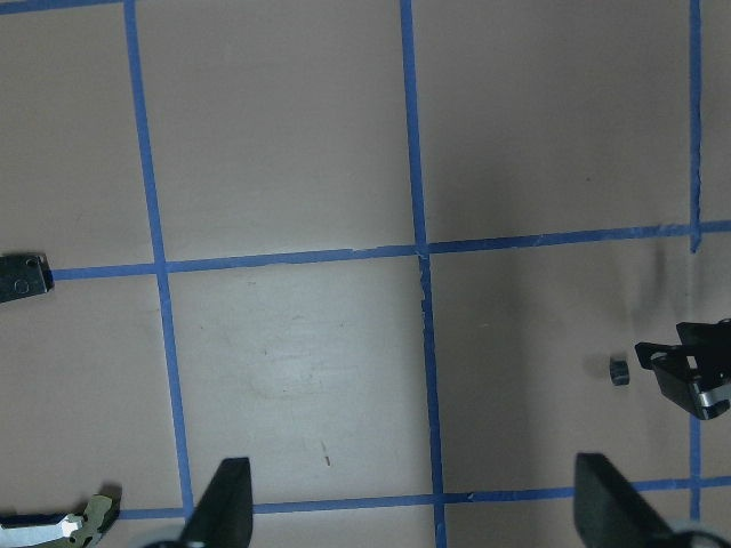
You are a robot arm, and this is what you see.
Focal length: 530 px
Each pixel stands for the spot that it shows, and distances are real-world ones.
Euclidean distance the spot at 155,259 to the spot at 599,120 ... 0.415 metres
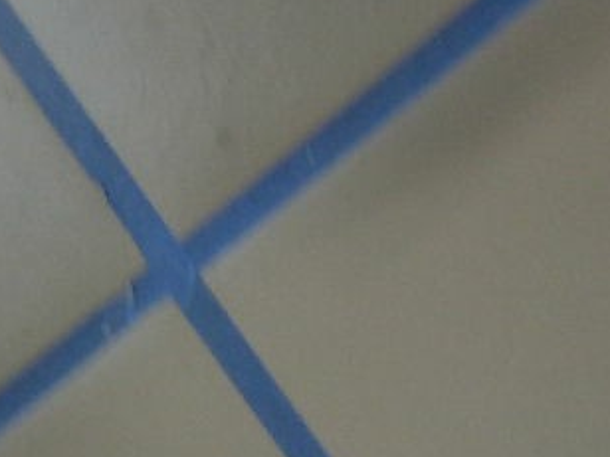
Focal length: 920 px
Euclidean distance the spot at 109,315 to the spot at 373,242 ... 0.077 metres
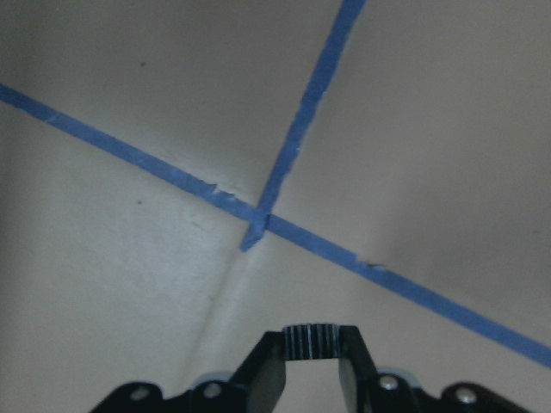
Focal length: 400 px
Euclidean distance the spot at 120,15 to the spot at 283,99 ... 0.102 metres
